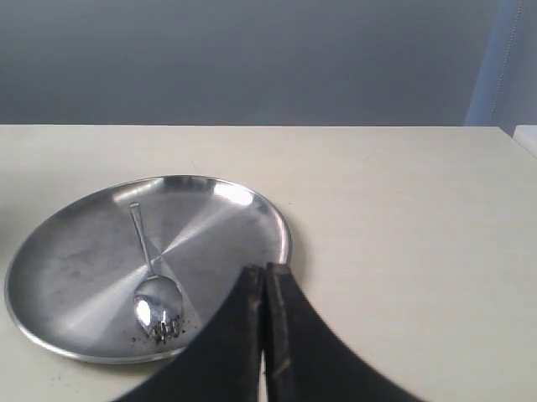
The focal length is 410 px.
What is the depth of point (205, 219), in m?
0.460
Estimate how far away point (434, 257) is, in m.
0.410
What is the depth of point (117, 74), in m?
0.937
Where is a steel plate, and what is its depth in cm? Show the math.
Location: (75, 272)
Edges: (41, 345), (236, 184)
Apparent size = √((236 - 41)² + (345 - 184)²) = 253 px
Real size ≈ 25.0 cm
Depth = focal length × real size / apparent size = 410 × 25.0 / 253 = 40.5 cm
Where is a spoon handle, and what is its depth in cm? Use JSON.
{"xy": [135, 205], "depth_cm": 47.9}
